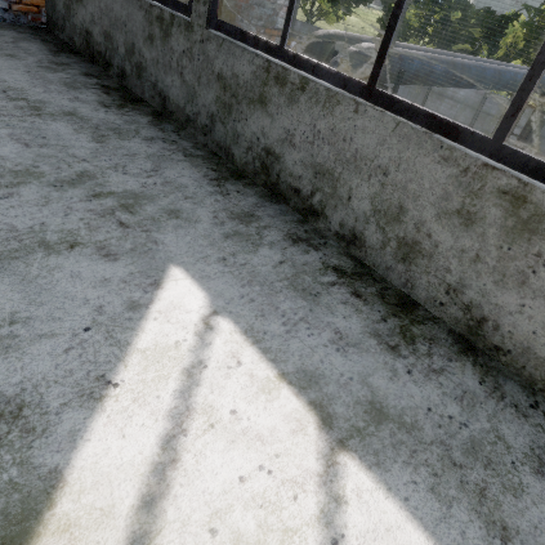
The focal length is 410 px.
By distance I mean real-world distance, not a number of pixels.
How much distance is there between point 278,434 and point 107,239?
4.12ft

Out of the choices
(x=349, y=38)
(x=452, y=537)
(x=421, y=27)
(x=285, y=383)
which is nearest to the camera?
(x=452, y=537)

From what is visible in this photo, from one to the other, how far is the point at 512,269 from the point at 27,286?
206 centimetres

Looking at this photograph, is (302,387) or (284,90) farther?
(284,90)

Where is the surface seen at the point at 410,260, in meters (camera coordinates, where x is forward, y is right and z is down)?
(2.19, 0.74, -0.07)

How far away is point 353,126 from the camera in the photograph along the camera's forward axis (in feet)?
7.28

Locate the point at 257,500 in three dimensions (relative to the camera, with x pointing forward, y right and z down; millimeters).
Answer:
(1244, -43, 660)

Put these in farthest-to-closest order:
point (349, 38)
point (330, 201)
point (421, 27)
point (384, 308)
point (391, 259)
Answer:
point (421, 27) → point (349, 38) → point (330, 201) → point (391, 259) → point (384, 308)

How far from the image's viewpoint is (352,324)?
196 centimetres

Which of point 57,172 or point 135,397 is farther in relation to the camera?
point 57,172

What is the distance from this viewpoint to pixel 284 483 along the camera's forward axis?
1.30 m

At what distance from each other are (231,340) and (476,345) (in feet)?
4.03

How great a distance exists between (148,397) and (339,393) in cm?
71

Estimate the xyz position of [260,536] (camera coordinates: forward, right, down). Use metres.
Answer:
(1.17, -0.03, 0.72)

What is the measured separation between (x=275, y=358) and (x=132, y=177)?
158 cm

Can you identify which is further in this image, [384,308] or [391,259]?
[391,259]

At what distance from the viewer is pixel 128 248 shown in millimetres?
2017

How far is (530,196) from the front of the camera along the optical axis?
169 cm

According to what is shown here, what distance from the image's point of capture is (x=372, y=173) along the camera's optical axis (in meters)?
2.21

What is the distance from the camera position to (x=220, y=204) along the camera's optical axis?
8.43 ft

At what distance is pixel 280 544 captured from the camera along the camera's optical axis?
3.84ft

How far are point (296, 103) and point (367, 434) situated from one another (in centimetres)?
189

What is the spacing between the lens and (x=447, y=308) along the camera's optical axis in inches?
83.1
